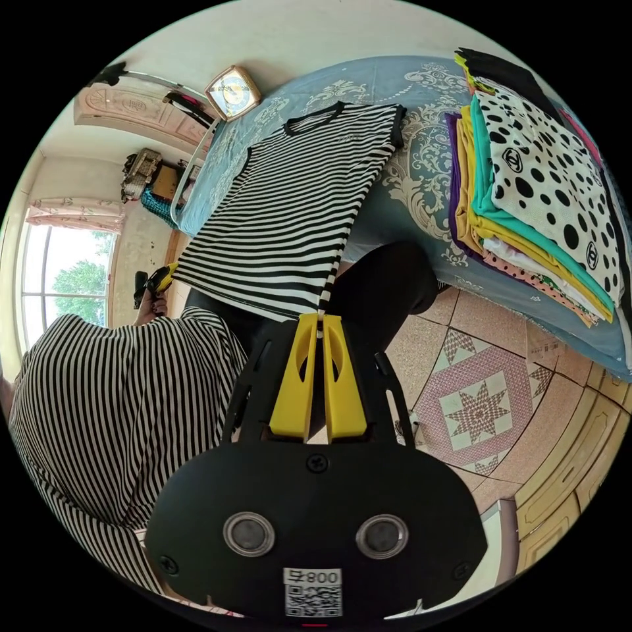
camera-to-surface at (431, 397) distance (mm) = 764
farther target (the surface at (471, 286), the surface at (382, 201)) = surface at (471, 286)
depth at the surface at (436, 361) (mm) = 754
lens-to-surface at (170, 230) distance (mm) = 2355
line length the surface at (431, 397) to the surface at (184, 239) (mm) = 3598
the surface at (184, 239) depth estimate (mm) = 2349
